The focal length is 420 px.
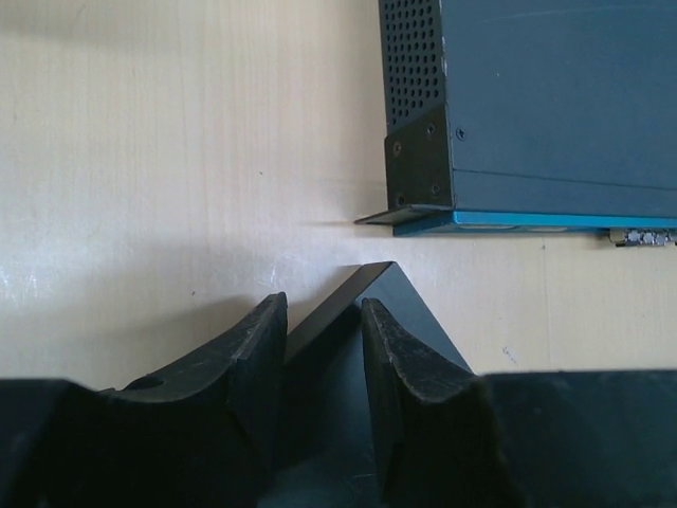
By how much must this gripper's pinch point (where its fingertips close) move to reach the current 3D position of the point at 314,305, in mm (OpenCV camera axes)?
(-5, 2, 22)

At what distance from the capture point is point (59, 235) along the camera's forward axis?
0.133 m

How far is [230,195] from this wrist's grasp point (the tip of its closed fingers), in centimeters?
5.6

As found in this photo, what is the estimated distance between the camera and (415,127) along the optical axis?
0.558 feet

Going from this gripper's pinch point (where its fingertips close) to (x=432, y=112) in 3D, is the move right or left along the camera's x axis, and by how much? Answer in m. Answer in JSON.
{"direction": "right", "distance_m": 0.041}

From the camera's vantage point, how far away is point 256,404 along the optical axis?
0.103 metres

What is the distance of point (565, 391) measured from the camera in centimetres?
3.3

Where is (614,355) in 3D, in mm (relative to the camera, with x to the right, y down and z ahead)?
(171, 60, 257)

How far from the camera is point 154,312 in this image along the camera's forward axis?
0.144m

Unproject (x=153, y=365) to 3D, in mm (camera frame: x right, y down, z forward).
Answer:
(-65, 37, 143)

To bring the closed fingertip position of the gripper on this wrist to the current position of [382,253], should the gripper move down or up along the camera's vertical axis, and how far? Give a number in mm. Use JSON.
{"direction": "up", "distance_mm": 19}

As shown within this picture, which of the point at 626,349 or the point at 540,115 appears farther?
the point at 626,349

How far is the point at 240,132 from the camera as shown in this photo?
0.162m

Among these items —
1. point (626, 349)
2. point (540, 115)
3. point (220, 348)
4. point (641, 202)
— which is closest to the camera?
point (220, 348)

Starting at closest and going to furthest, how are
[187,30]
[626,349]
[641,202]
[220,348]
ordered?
[220,348] < [187,30] < [641,202] < [626,349]

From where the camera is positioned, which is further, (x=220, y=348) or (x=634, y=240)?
(x=634, y=240)

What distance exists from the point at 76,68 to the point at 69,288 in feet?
0.244

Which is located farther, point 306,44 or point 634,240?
point 634,240

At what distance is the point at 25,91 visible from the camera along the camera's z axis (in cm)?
13.2

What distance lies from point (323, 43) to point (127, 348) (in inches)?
5.77

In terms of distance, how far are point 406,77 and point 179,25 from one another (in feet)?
0.302

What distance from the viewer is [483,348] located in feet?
0.689

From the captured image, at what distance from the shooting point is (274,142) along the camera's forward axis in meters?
0.168

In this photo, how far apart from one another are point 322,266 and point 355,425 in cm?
6.4

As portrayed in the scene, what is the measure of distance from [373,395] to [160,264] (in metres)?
0.087

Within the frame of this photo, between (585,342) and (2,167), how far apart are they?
289 mm

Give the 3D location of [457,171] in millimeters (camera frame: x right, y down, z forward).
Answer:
(43, -33, 153)
